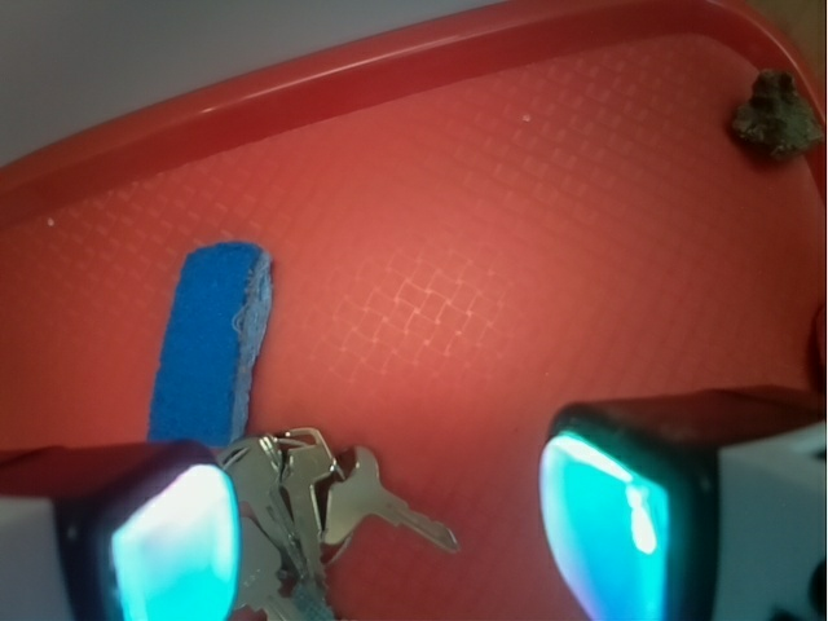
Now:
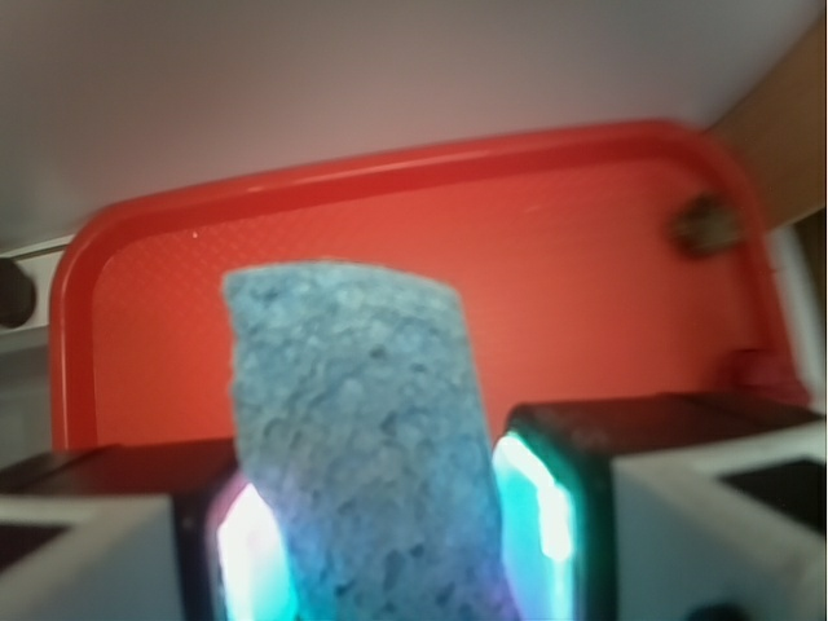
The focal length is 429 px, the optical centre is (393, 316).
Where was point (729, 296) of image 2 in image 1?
[813, 216]
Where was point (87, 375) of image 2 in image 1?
out of view
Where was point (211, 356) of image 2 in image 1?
[112, 378]
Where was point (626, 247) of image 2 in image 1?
[676, 159]
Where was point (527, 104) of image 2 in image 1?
out of view
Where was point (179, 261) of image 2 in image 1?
[57, 253]
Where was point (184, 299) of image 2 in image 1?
[69, 303]
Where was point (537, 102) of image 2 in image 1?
out of view
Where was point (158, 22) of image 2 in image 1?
out of view
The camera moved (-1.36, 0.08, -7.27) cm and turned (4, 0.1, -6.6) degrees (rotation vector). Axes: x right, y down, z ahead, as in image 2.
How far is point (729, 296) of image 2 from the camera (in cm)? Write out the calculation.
Match in image 1: (813, 216)
Lens distortion: too large to triangulate
Depth ≈ 24.0 cm
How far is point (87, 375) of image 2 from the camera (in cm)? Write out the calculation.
Match in image 1: out of view, so can't triangulate
Depth ≈ 23.1 cm
